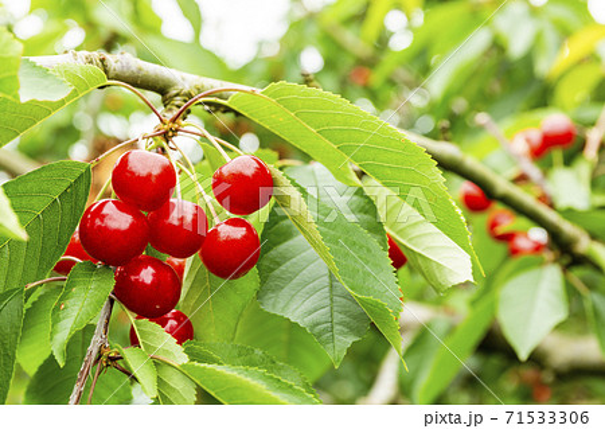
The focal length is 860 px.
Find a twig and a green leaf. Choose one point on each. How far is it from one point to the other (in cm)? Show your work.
Twig: at (93, 351), depth ≈ 26.3 cm
Green leaf: at (358, 147), depth ≈ 28.0 cm
Gap in the image plane ≈ 10.4 cm
Depth gap = 28.0 - 26.3 = 1.7 cm
Straight-line distance = √(gap in the image plane² + depth gap²) = √(10.4² + 1.7²) = 10.5 cm
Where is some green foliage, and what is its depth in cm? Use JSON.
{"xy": [79, 303], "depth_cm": 25.5}
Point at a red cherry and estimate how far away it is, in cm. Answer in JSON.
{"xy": [113, 231], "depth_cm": 26.2}
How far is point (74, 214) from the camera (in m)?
0.279
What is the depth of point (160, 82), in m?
0.325
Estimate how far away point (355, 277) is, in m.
0.282
